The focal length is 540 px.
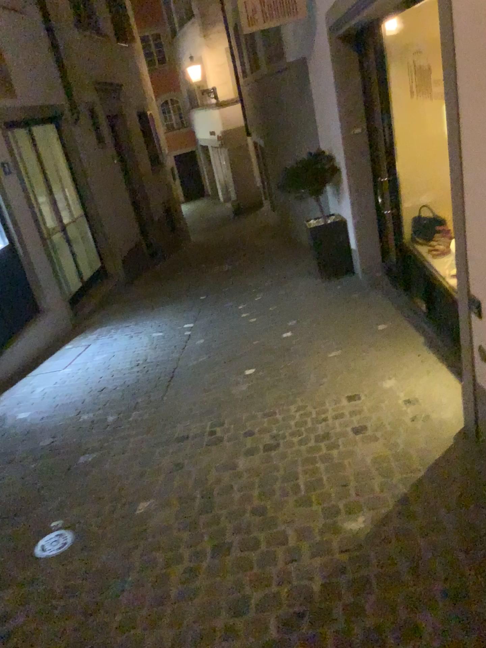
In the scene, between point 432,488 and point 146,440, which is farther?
point 146,440

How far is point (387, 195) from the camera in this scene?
481 cm

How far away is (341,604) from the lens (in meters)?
1.83

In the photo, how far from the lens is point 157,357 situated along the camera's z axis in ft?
16.4

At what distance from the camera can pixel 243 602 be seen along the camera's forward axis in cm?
195

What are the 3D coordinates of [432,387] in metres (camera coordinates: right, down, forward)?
(1.15, 0.42, 3.25)

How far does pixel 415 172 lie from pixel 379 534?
332 centimetres

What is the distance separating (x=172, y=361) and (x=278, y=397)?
4.88 feet

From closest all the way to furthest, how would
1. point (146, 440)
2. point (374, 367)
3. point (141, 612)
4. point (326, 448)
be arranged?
point (141, 612) < point (326, 448) < point (146, 440) < point (374, 367)

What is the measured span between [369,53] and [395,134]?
68cm

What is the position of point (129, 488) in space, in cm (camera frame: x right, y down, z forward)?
(-60, 92, 288)

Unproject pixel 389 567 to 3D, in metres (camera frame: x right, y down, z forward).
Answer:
(0.54, 0.90, 1.95)

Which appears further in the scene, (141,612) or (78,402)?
(78,402)

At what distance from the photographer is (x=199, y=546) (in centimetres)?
230

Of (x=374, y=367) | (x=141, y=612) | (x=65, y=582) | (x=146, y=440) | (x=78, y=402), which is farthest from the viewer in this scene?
(x=78, y=402)

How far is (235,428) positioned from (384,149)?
9.22ft

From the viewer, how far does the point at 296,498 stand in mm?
2471

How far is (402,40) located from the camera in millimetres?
4234

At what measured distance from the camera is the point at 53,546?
2506 millimetres

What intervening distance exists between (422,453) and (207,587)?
3.89 ft

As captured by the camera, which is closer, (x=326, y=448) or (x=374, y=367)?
(x=326, y=448)

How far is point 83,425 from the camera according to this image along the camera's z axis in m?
3.81

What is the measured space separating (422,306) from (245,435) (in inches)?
70.0
